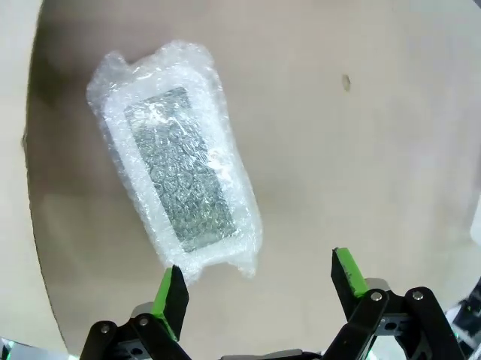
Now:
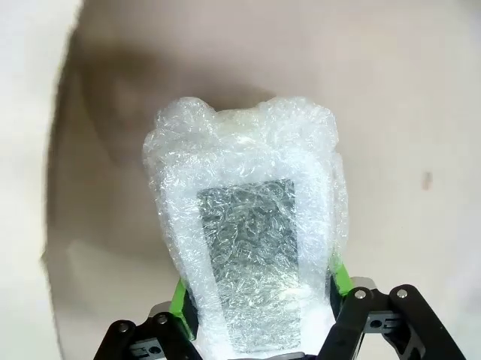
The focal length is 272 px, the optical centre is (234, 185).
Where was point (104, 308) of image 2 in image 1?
[87, 256]
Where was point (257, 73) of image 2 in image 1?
[173, 17]
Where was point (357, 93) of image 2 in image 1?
[262, 17]
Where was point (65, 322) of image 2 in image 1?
[55, 285]
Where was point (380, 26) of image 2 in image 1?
out of view
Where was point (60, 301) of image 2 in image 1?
[47, 261]
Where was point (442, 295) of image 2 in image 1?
[407, 195]
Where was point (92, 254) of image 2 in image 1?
[66, 202]
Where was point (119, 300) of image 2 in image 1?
[98, 242]
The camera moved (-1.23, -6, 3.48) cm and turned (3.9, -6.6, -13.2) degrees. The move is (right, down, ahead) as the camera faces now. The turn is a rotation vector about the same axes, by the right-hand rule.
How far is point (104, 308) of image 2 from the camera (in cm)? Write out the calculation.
In image 1: (87, 256)
Lens distortion: too large to triangulate
Depth by eye: about 21.6 cm
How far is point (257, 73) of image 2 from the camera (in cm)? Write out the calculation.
In image 1: (173, 17)
Lens distortion: too large to triangulate
Depth by eye: about 18.3 cm
